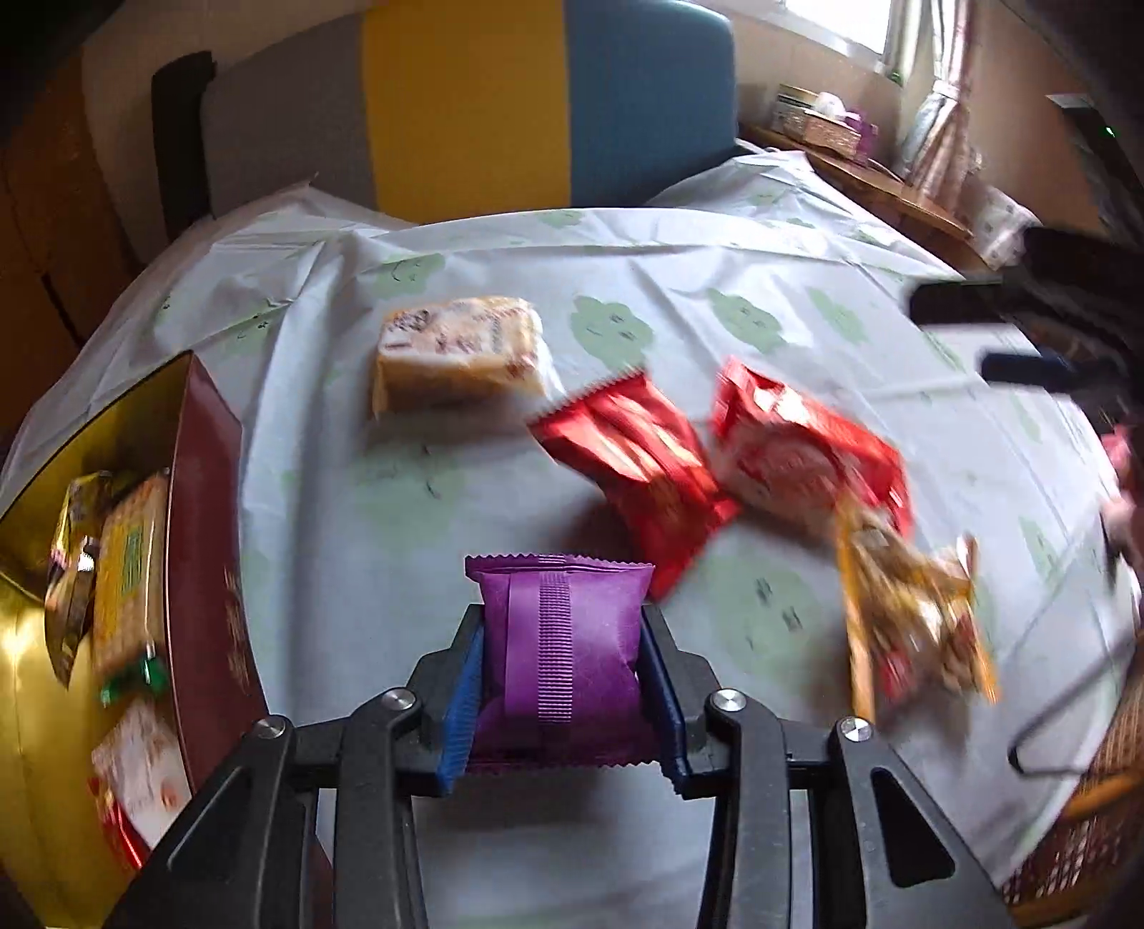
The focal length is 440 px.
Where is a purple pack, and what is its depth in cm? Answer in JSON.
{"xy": [562, 617], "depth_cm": 9.8}
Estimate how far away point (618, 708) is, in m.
0.088
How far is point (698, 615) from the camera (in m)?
0.140
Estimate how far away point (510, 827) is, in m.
0.101
